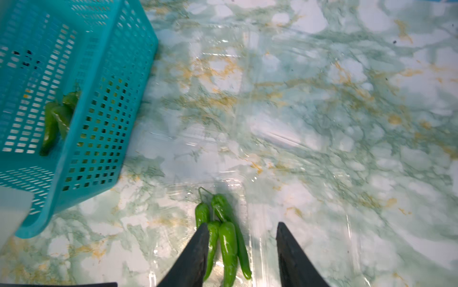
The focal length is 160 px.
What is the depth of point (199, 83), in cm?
28.8
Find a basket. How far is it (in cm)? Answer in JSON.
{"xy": [88, 43], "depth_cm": 35.9}
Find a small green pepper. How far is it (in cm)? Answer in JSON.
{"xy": [51, 129], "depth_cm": 30.2}
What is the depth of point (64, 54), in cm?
33.0
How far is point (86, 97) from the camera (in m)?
0.19
